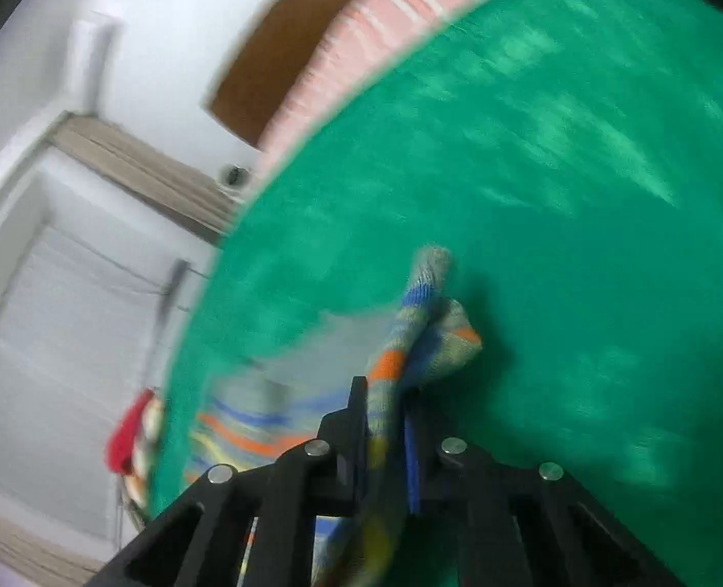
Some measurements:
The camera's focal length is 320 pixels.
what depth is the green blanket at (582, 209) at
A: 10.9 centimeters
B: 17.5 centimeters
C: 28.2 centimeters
A: 10.9 centimeters
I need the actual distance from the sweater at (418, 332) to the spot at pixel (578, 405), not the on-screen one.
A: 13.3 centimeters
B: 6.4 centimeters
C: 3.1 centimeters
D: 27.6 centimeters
B: 6.4 centimeters
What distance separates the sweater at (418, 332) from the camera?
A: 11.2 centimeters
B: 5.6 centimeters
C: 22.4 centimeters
A: 11.2 centimeters
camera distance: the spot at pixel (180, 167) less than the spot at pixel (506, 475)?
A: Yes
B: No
B: No
